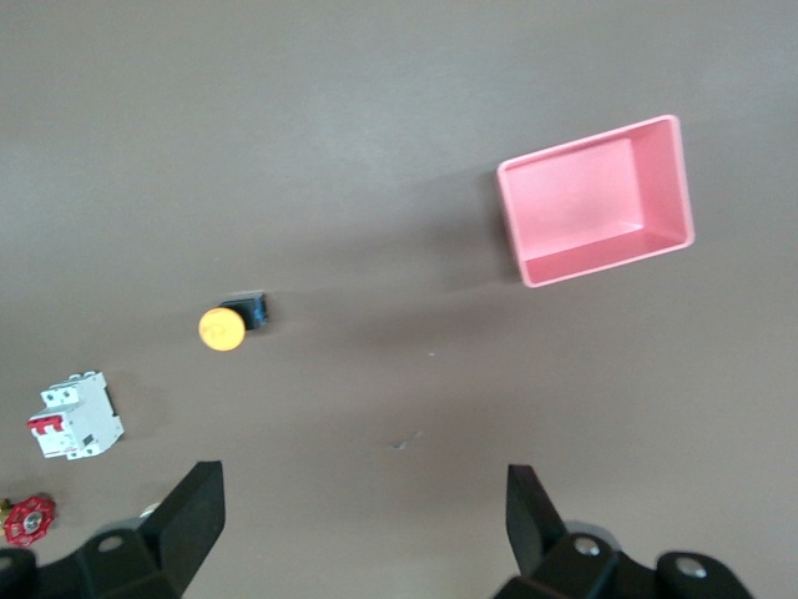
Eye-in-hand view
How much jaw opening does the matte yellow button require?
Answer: around 3.9cm
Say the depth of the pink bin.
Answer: around 46.2cm
